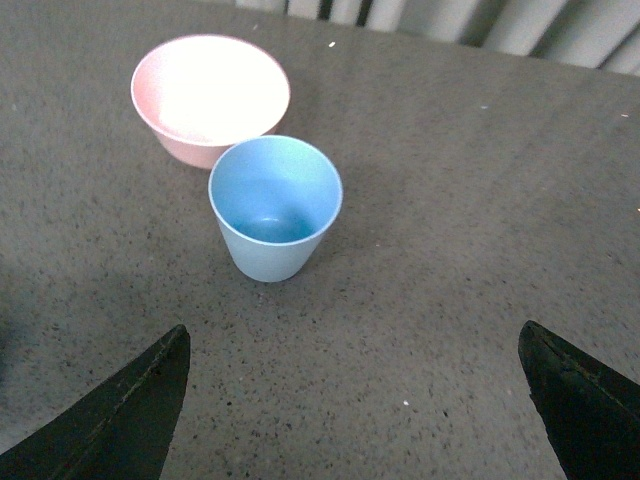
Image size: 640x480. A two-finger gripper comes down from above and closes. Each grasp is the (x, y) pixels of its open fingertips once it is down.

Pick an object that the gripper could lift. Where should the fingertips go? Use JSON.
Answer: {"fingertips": [[203, 214], [338, 232]]}

